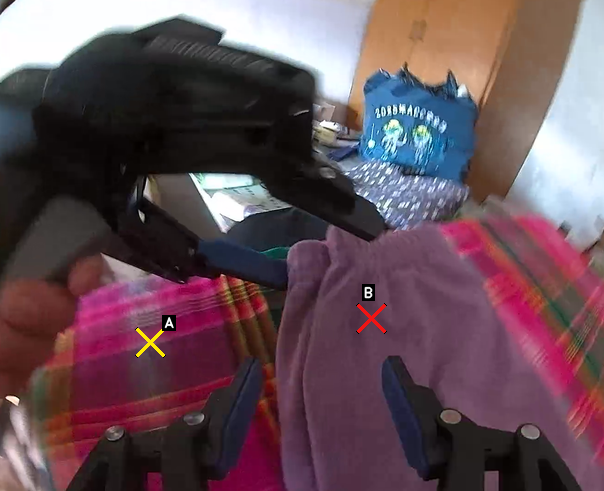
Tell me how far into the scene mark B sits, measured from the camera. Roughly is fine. 158 mm
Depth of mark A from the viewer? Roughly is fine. 140 mm
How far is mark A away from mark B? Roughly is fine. 131 mm
